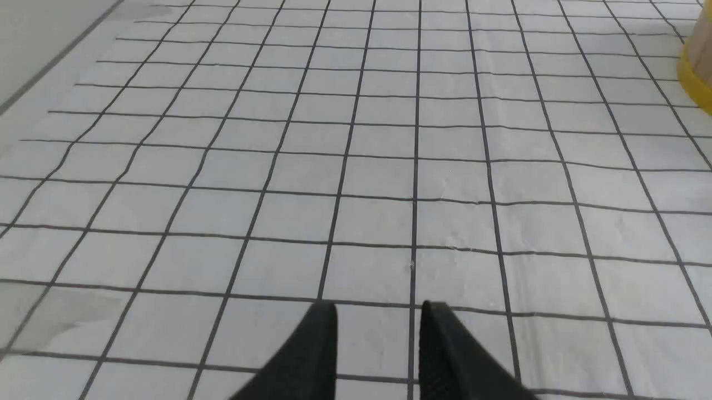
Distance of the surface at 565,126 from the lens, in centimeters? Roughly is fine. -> 40
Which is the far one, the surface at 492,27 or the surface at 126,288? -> surface at 492,27
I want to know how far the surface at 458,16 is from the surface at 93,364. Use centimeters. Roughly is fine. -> 48
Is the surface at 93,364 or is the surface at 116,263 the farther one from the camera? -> surface at 116,263
